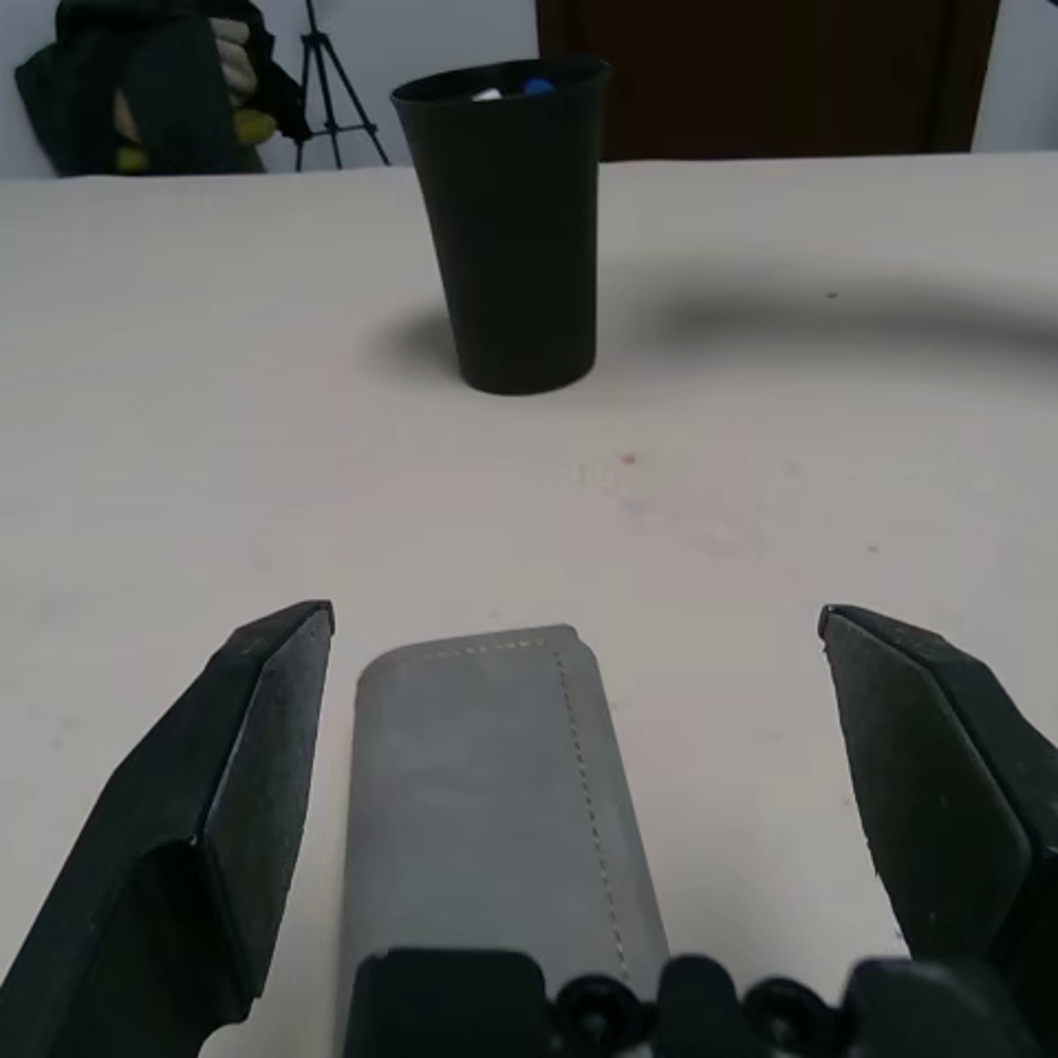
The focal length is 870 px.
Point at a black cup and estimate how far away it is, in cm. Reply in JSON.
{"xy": [505, 166], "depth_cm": 29.6}
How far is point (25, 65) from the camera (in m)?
1.561
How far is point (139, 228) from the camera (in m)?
0.674
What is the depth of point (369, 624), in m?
0.256
